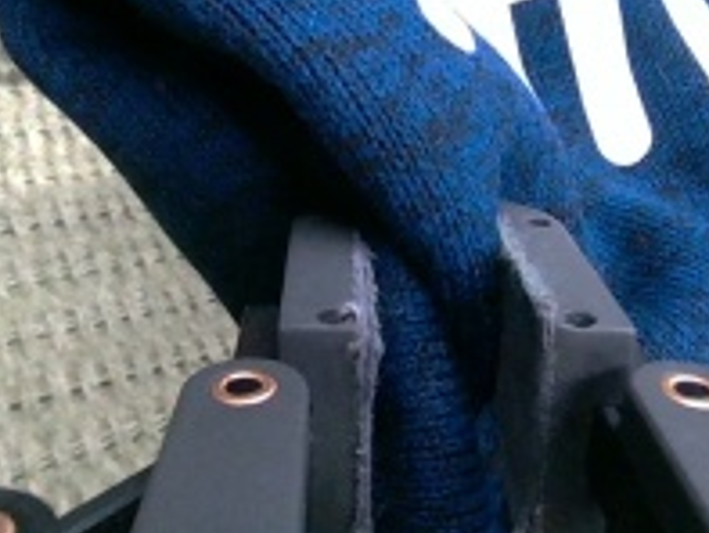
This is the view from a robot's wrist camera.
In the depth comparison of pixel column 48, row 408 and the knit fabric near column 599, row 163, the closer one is the knit fabric near column 599, row 163.
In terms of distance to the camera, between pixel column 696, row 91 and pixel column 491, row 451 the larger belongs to pixel column 696, row 91.
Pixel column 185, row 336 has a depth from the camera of 12 in.
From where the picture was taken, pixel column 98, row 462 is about 11 in away.
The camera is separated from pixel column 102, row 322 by 12 in.
